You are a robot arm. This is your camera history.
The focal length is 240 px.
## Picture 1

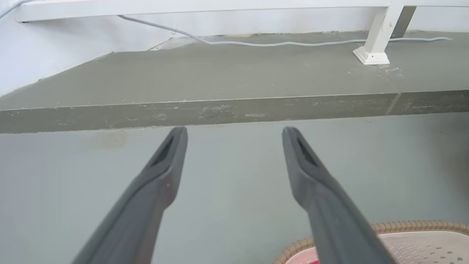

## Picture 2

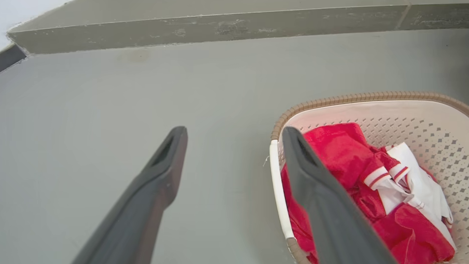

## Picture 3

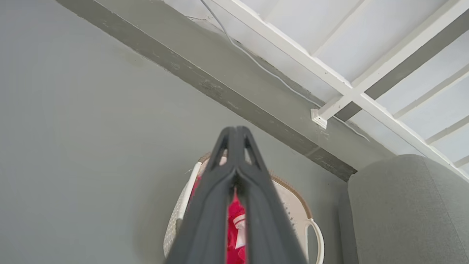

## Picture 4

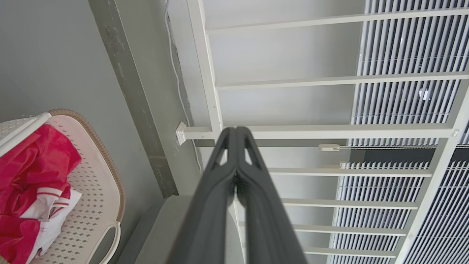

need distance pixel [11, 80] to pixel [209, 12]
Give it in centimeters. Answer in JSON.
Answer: {"answer_cm": 71.9}
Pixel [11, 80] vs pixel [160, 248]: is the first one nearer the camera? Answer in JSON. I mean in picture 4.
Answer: {"answer": true}
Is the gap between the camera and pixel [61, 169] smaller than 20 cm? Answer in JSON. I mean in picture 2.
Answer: {"answer": false}
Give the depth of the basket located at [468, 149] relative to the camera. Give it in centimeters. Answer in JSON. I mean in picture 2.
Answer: {"answer_cm": 31.9}
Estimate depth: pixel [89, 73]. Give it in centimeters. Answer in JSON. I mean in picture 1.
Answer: {"answer_cm": 62.4}
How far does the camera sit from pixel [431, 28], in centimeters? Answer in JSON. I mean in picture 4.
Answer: {"answer_cm": 68.3}
